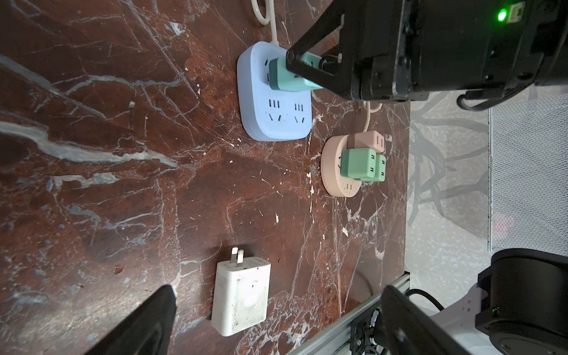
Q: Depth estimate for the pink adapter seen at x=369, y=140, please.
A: 33.0 cm.
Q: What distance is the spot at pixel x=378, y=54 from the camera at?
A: It's 12.1 cm away.
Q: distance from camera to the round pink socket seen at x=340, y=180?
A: I'd say 34.3 cm.
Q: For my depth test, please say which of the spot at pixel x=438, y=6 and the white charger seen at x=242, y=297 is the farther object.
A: The white charger seen at x=242, y=297 is farther.
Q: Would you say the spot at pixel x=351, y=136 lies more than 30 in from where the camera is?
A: no
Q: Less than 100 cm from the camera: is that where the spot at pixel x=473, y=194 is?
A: yes
